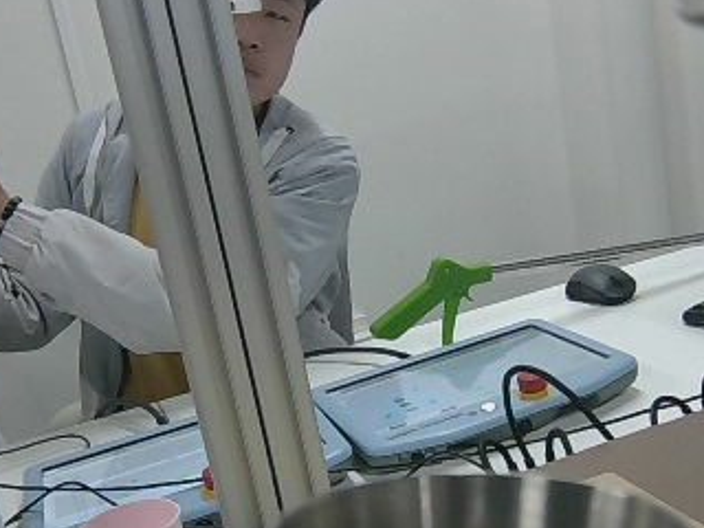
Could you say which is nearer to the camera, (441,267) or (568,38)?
(441,267)

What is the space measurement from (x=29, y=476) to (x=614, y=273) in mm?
764

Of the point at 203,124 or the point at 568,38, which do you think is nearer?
the point at 203,124

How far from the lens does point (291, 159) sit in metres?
1.366

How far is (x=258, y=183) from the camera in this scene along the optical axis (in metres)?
0.542

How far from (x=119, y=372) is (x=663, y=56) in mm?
1653

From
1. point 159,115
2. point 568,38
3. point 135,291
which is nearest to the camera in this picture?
point 159,115

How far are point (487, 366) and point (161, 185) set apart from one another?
628 mm

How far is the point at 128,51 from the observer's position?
518 millimetres

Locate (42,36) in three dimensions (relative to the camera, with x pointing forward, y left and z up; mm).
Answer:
(2342, 683, 501)

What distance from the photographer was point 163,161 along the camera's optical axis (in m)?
0.529

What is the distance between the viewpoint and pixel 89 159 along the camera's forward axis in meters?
1.502

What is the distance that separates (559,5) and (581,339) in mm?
1867

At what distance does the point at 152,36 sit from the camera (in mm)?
516

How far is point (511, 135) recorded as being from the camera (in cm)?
279.3

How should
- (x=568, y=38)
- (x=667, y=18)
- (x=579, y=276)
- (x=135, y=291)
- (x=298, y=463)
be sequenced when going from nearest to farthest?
(x=298, y=463), (x=135, y=291), (x=579, y=276), (x=667, y=18), (x=568, y=38)

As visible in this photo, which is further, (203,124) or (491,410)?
(491,410)

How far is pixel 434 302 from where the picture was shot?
3.975ft

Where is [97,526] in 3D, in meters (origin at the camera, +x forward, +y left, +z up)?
(0.760, 0.190, -0.197)

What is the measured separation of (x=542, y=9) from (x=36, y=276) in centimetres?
196.5

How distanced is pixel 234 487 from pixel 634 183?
2280 mm

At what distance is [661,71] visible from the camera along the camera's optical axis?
252.3 centimetres

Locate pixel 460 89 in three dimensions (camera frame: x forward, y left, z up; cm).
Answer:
(272.1, -28.7, 45.7)
